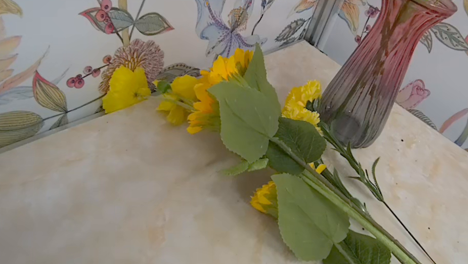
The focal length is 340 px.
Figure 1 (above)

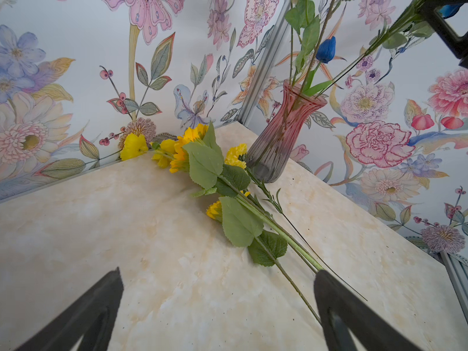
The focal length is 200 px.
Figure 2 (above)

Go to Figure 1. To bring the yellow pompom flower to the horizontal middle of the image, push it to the right.
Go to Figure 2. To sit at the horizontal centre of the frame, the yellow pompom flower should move right.
